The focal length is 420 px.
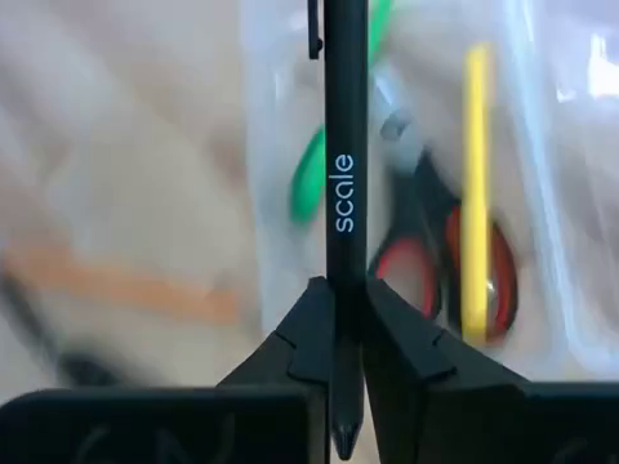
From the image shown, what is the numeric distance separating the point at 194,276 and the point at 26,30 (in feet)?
0.726

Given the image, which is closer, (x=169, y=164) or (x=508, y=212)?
(x=508, y=212)

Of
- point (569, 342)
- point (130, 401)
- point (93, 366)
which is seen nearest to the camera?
point (130, 401)

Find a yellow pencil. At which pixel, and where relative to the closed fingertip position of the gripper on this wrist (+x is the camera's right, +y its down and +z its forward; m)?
(476, 181), offset (0.069, -0.043, 0.093)

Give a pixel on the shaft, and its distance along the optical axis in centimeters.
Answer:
(344, 263), 9.1 centimeters

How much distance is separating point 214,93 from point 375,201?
121mm

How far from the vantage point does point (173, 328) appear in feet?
0.801

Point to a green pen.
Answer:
(316, 181)

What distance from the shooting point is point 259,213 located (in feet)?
0.796

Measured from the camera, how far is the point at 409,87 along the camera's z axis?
0.234 metres

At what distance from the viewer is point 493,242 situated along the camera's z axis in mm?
207

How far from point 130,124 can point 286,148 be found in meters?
0.106

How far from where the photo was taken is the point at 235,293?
23.9 centimetres

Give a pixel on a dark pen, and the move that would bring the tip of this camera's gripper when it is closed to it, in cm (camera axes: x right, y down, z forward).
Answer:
(344, 154), offset (-0.5, -3.5, -2.2)

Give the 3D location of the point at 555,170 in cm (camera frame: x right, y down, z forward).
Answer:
(12.6, -3.1, 21.2)

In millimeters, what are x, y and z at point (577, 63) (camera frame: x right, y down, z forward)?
(141, -89, 217)

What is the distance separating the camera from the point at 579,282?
20.3 cm

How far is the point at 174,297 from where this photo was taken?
247 mm

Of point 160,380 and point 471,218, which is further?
point 160,380

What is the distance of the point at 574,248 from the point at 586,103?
0.076 m

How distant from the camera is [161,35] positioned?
0.896 feet
